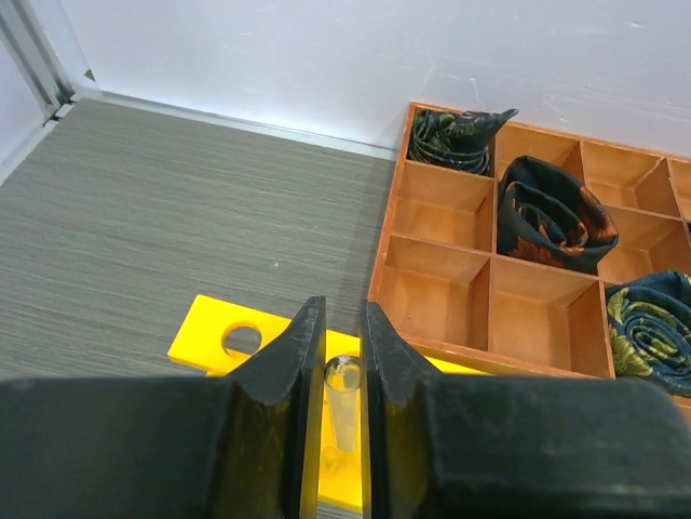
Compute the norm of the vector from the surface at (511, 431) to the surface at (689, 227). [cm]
43.4 cm
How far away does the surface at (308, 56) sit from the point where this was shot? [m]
0.410 m
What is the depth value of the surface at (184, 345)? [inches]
8.8 in
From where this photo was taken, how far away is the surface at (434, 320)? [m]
0.342 m
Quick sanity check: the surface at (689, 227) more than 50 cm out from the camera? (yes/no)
no
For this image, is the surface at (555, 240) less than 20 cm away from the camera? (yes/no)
no
